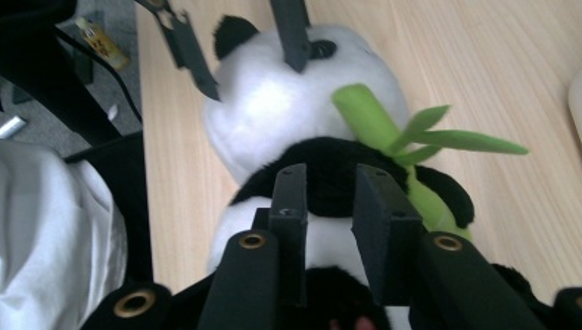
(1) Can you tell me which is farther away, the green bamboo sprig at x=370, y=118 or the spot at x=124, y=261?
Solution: The spot at x=124, y=261 sits farther back.
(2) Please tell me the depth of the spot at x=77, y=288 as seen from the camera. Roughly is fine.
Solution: Around 30 centimeters.
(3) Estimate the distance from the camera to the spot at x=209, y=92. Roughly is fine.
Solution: 15 centimeters from the camera.
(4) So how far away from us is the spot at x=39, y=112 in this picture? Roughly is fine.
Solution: I'd estimate 119 centimeters.
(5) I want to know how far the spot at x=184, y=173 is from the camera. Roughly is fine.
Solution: Maybe 28 centimeters.
